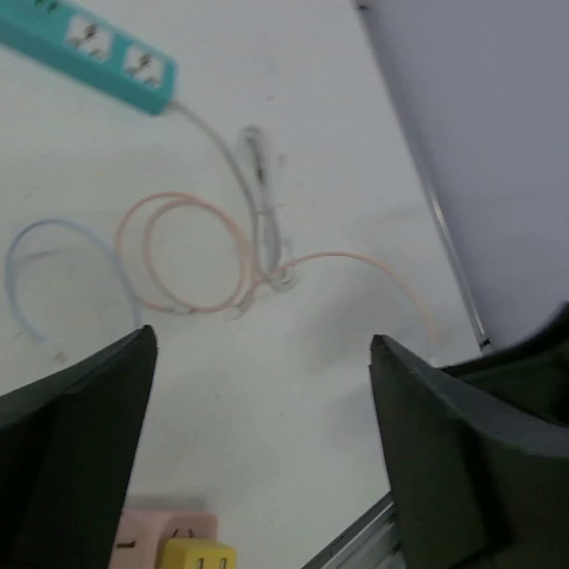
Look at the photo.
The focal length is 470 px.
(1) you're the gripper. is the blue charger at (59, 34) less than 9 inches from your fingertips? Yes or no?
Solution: No.
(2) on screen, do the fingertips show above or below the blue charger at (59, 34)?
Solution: Below.
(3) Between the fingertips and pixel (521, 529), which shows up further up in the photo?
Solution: The fingertips.
